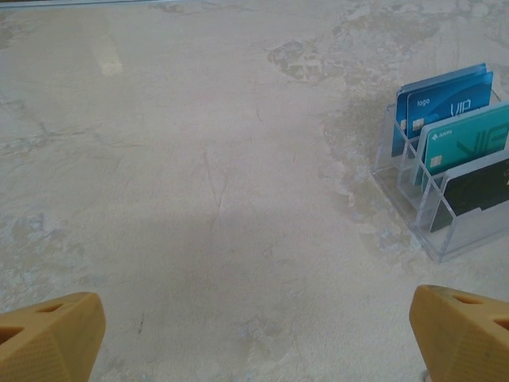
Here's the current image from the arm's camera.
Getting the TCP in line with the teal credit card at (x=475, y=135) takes 7.1 inches to the right and 0.1 inches up.
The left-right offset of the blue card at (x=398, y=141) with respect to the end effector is 4.7 inches to the right.
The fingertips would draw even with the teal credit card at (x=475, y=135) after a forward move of 6.8 inches.
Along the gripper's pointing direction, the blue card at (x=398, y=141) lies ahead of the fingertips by 6.9 inches.
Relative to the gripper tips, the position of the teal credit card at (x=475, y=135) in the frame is higher.
